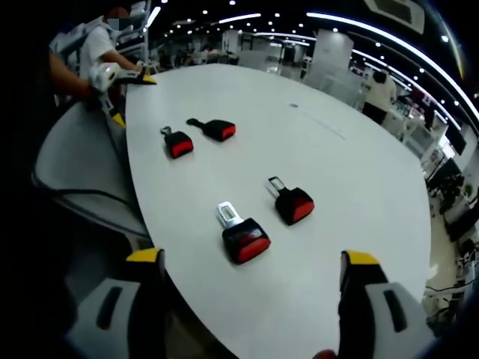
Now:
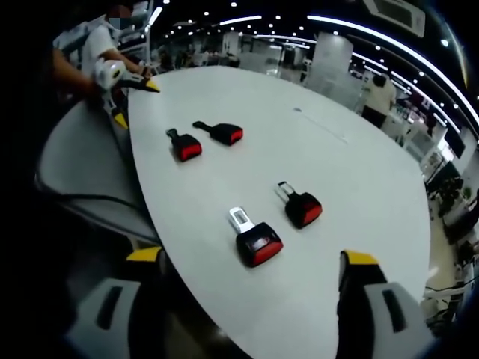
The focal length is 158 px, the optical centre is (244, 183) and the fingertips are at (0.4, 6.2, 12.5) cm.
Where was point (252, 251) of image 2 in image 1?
[239, 248]
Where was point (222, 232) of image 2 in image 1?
[210, 227]
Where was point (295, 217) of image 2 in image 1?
[285, 213]
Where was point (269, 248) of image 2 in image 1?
[256, 245]
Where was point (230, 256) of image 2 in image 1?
[216, 253]
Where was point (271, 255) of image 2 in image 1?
[258, 252]
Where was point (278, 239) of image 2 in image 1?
[265, 236]
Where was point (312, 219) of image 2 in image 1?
[303, 215]
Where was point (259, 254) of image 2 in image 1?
[245, 251]
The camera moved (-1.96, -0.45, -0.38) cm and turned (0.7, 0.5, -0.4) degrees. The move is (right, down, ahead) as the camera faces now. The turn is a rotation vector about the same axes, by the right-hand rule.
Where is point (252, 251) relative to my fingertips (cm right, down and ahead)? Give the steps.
Same point in image 1: (239, 248)
Lens distortion: too large to triangulate
Depth by eye: about 17.8 cm
Right of the camera: about 1.0 cm
Down from the camera: about 8.3 cm
Offset = (right, down, depth) - fingertips = (1.0, 8.3, 17.8) - (0.4, 6.2, 12.5) = (0.6, 2.1, 5.3) cm
Between the fingers? no
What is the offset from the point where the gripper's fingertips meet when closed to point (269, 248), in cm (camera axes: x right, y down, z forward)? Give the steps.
Same point in image 1: (256, 245)
Lens distortion: too large to triangulate
Depth by eye: about 18.4 cm
Right of the camera: about 3.2 cm
Down from the camera: about 8.2 cm
Offset = (right, down, depth) - fingertips = (3.2, 8.2, 18.4) - (0.4, 6.2, 12.5) = (2.8, 2.0, 5.9) cm
Between the fingers? no
